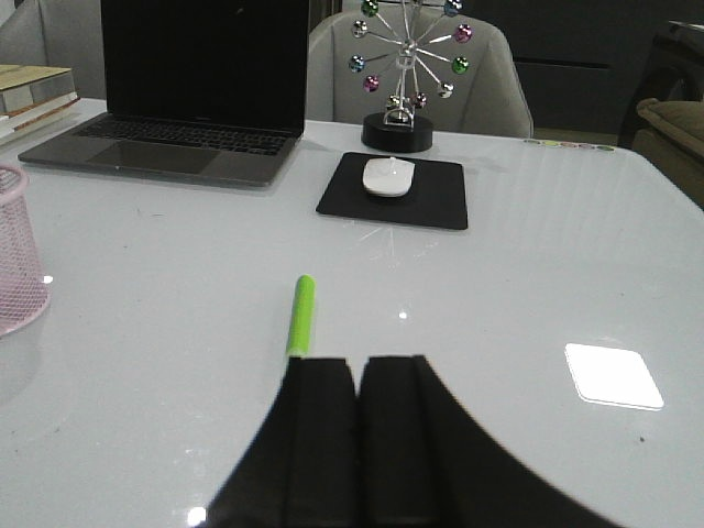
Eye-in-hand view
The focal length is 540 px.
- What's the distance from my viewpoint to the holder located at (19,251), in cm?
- 37.1 centimeters
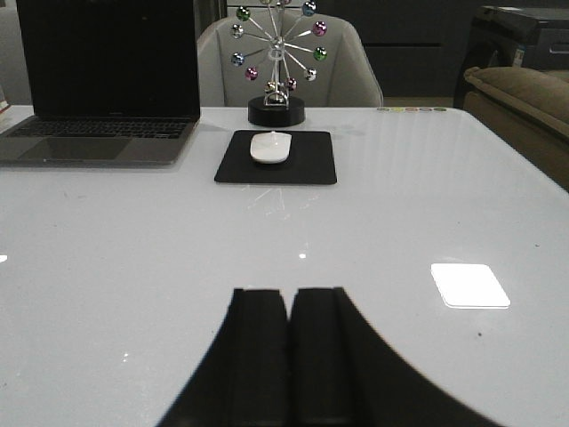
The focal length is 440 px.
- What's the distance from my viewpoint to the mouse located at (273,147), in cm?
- 62.8 centimeters
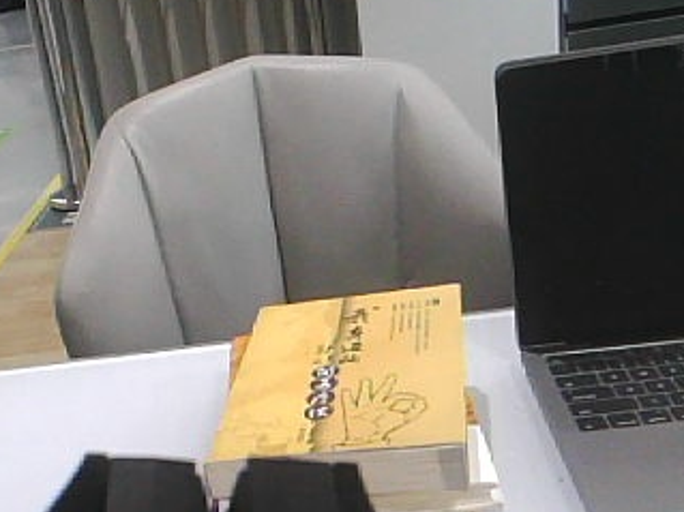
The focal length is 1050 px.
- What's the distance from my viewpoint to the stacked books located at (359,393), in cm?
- 62.8 centimeters
